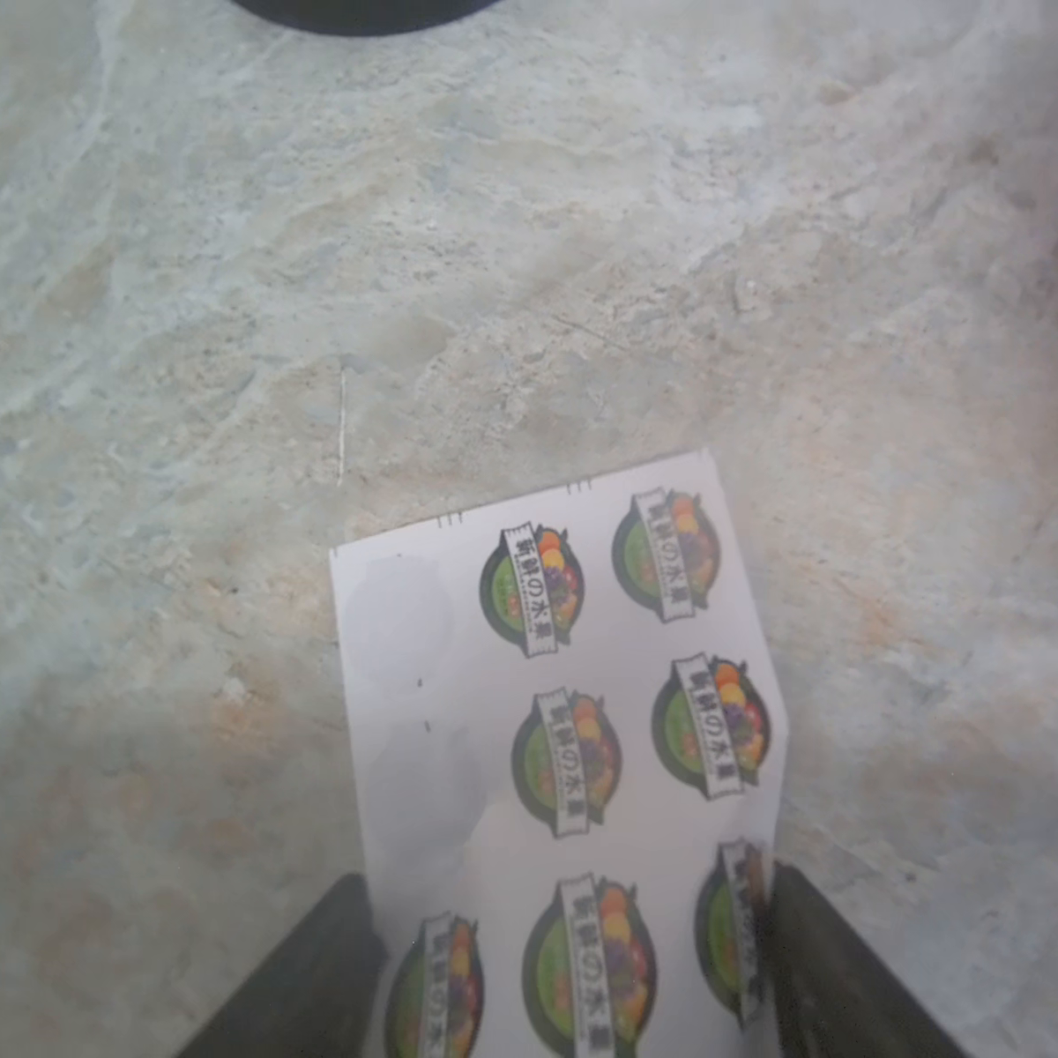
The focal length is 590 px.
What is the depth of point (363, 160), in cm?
13.3
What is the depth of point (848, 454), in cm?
11.2
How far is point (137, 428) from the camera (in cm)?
11.9
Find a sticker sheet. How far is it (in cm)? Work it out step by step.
Position in the image: (568, 718)
Opposite edges: (356, 782), (785, 750)
Size in the image = sqrt((785 - 356)**2 + (782 - 750)**2) = 430 px
Actual size ~ 7.2 cm
Distance = focal length * actual size / size in the image = 590 * 7.2 / 430 = 9.9 cm
